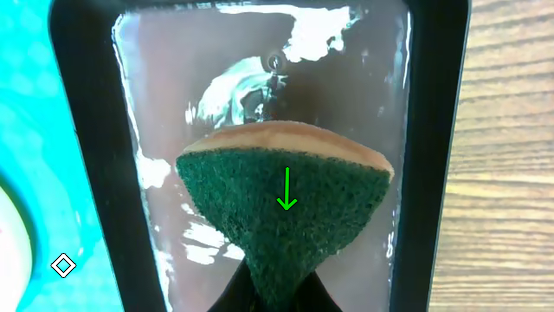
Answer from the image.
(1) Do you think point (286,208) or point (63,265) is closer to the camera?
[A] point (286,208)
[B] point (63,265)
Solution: A
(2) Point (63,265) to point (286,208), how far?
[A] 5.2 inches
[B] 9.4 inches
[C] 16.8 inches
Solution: B
